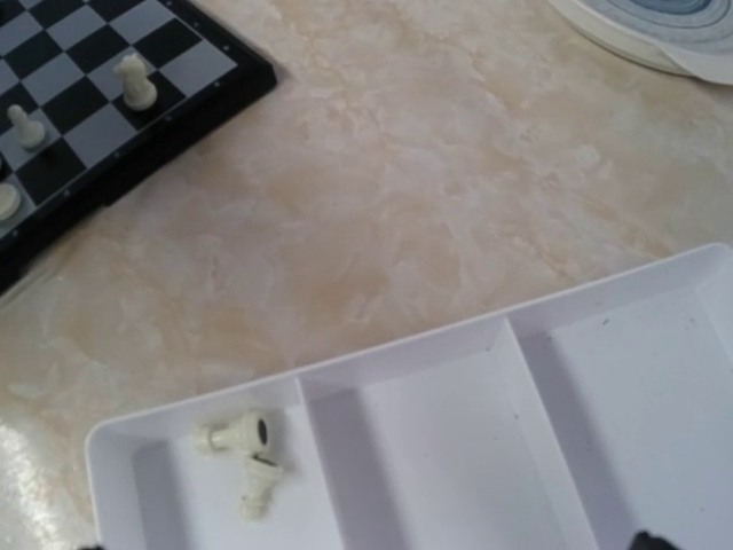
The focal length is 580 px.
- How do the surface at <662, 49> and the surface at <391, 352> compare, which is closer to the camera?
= surface at <391, 352>
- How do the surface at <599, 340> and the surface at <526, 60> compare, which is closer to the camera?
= surface at <599, 340>
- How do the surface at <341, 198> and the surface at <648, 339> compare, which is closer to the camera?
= surface at <648, 339>
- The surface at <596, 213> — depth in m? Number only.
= 0.268
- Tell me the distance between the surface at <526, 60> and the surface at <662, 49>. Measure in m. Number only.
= 0.076
